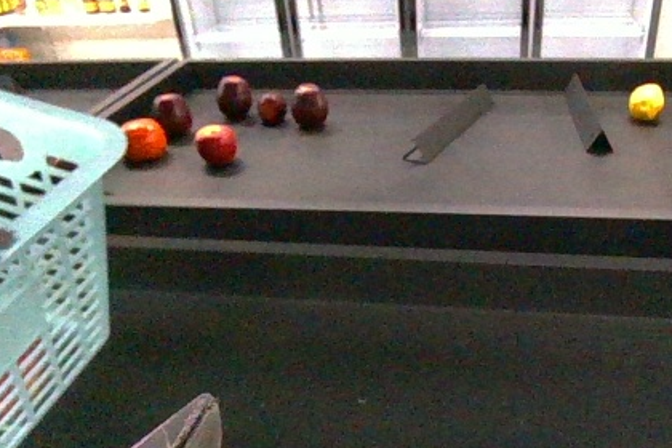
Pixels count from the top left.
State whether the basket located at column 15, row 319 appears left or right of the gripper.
Left.

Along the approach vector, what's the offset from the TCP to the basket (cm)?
25.3 cm.

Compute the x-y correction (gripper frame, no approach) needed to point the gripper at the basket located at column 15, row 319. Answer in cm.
Left by 26.8 cm; down by 15.0 cm.

